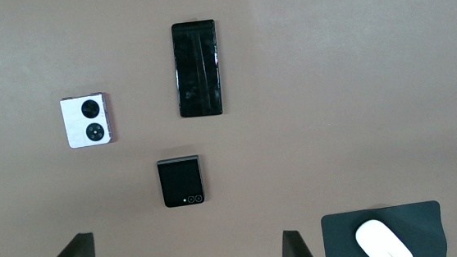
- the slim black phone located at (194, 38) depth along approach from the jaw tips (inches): 14.5
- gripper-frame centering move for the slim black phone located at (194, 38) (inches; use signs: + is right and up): -0.7, 6.3
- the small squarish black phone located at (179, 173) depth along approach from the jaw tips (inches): 14.8
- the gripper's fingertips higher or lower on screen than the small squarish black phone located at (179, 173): lower
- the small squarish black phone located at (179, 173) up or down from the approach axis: down
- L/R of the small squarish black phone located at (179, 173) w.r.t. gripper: left
